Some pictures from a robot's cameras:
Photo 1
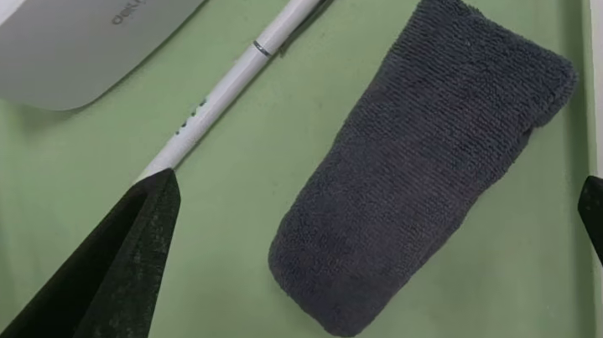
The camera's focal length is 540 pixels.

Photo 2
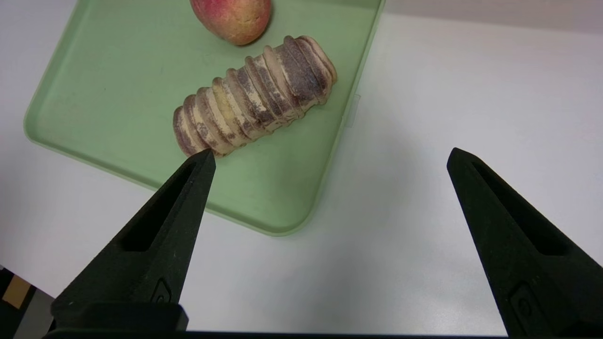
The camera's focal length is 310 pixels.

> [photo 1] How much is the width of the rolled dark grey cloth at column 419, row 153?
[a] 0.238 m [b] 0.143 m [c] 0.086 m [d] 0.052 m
[d] 0.052 m
